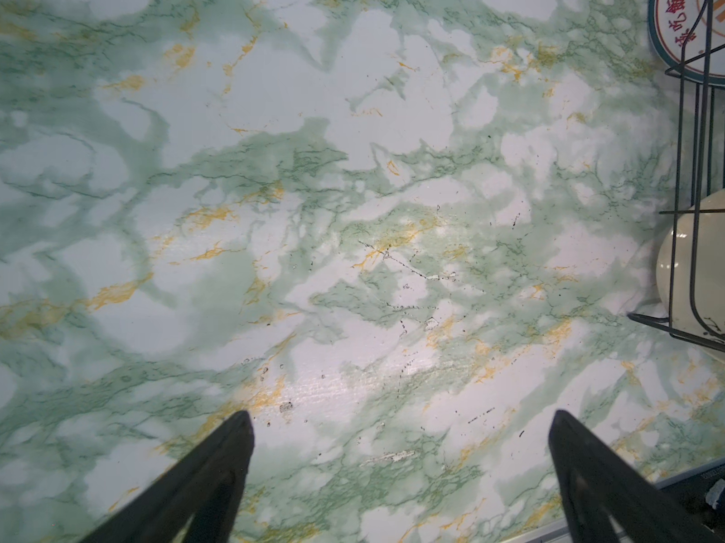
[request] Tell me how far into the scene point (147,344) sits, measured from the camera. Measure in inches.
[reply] approximately 8.3in
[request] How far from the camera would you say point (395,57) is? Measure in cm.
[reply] approximately 21.8cm
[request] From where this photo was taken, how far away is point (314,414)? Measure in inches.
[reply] approximately 9.3in
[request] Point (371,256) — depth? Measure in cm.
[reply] approximately 23.2cm
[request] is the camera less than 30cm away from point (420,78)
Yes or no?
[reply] yes
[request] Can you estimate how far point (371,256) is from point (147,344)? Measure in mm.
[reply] approximately 153mm
